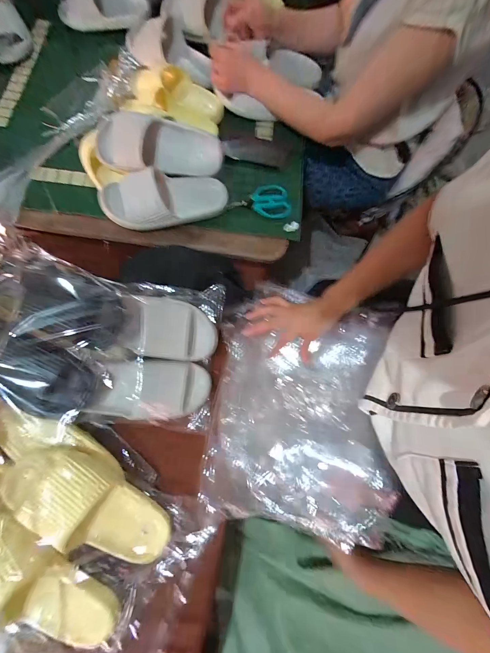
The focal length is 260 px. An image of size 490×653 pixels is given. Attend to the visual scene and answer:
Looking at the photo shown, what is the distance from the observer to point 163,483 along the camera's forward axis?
17.46 inches

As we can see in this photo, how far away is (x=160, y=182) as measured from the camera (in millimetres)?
552

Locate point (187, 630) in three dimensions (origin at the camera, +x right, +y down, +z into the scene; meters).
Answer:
(-0.094, 0.493, 0.395)

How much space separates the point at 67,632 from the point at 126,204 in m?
0.721

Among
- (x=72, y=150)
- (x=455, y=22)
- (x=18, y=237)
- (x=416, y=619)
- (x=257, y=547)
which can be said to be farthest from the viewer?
(x=257, y=547)

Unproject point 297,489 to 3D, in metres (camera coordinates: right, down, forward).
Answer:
(0.084, 0.273, 0.430)

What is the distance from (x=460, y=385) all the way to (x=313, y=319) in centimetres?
30.6

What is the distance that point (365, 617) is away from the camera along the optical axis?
60.0 centimetres

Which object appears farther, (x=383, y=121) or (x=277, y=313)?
(x=383, y=121)

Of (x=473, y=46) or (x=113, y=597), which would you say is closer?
(x=113, y=597)

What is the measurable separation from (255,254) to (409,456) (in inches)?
18.14

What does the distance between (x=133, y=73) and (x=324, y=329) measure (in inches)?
33.83

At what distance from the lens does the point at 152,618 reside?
1.242 ft

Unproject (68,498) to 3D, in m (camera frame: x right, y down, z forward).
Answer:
(-0.255, 0.248, 0.351)

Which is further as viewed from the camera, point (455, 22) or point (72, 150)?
point (72, 150)

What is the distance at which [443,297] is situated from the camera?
0.244 meters

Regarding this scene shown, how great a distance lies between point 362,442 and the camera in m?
0.433

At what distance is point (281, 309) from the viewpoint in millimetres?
530

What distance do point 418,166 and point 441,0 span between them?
0.376m

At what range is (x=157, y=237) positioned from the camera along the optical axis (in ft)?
1.936

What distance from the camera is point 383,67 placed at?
0.538 meters

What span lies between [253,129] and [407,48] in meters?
0.335

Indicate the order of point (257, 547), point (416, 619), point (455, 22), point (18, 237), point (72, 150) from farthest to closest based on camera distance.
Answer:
point (257, 547)
point (72, 150)
point (455, 22)
point (18, 237)
point (416, 619)
